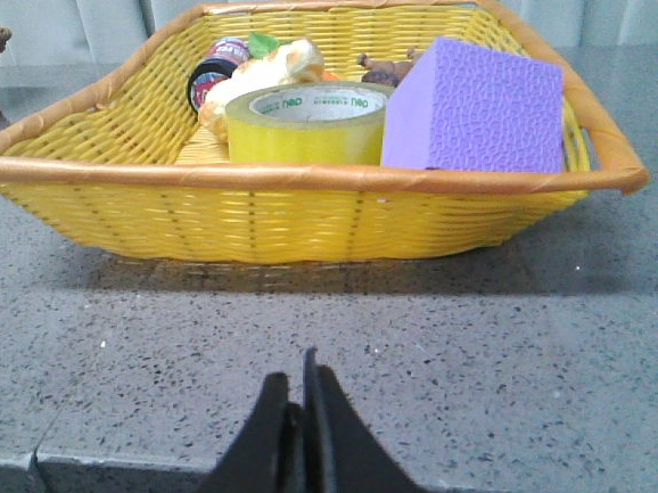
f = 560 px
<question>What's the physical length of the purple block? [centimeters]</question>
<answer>7.9</answer>
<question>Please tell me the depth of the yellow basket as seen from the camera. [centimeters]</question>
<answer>25.6</answer>
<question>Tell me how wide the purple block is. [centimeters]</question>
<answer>5.5</answer>
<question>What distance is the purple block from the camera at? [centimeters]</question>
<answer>23.8</answer>
